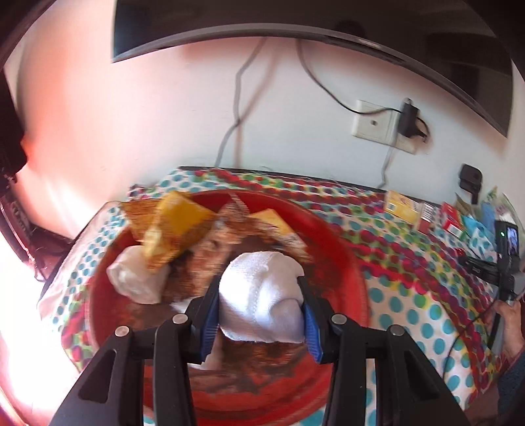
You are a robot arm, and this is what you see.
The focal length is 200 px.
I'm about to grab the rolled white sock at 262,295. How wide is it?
about 4.2 cm
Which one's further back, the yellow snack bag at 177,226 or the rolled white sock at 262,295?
the yellow snack bag
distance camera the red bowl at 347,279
about 22.4 cm
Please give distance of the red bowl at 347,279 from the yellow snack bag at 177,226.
about 21.3 cm
